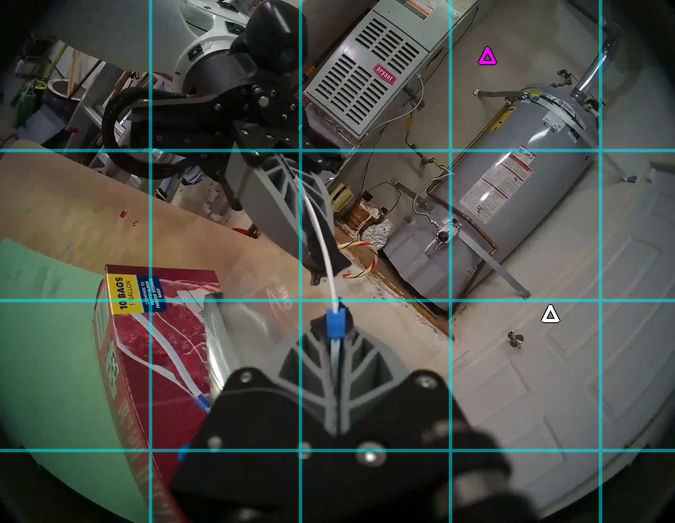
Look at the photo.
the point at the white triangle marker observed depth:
105 cm
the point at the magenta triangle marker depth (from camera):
157 cm
